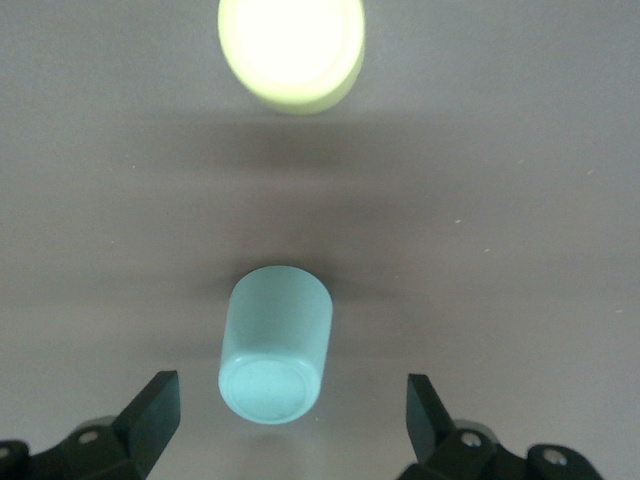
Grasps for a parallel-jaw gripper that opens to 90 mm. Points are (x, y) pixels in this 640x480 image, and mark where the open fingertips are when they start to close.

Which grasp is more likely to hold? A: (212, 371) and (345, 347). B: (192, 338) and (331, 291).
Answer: A

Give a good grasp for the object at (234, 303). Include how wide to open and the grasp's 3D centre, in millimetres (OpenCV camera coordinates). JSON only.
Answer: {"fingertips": [[208, 340], [341, 354]], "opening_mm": 81, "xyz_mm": [-29, 65, 236]}

